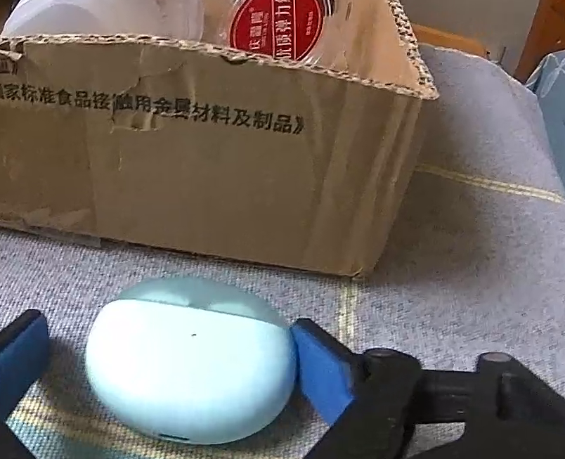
For this image, determine the depth of the mint-green oval case near (190, 359). (in cm) Reply in plain English.
Maybe 12.3 cm.
Is it the surface at (200, 346) or the surface at (509, 147) that's closer to the camera? Reply in plain English.
The surface at (200, 346), by the look of it.
How far is it from the surface at (467, 299) over to the surface at (244, 29) in cm? Reply in plain English.
roughly 13.6 cm
Compared to the surface at (219, 291), how much farther from the lens is the surface at (467, 299) in cm? Reply in plain English.
I'd say 5.4 cm.
closer to camera: the surface at (228, 107) or the surface at (244, 29)? Reply in plain English.
the surface at (228, 107)
From where this photo was taken, how far away is the surface at (492, 287) in cm? Reply in plain English.
Approximately 20.1 cm.
